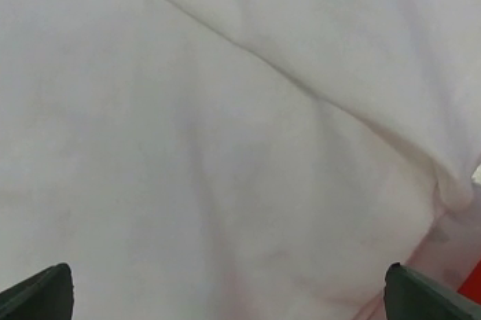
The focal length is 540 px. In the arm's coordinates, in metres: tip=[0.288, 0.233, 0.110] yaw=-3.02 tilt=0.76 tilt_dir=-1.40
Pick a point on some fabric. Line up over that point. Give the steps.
Fabric: at (216, 95)
Where the gripper would land: (240, 228)
Offset right in the image ~ -0.010 m
Offset up in the image ~ 0.059 m
Image right, in the arm's axes = (cos(yaw), sin(yaw)) = (cos(-3.02), sin(-3.02)) = (-0.993, -0.121)
Image up, in the arm's axes = (-sin(yaw), cos(yaw)) = (0.121, -0.993)
Move = offset right * image right + offset up * image up = -0.010 * (-0.993, -0.121) + 0.059 * (0.121, -0.993) = (0.017, -0.057) m
Target = tip + move = (0.288, 0.233) + (0.017, -0.057) = (0.305, 0.176) m
Length of the move = sqrt(0.017**2 + (-0.057)**2) = 0.059 m
Lined up to begin with (within 0.02 m)? 0.059 >= 0.02, so no
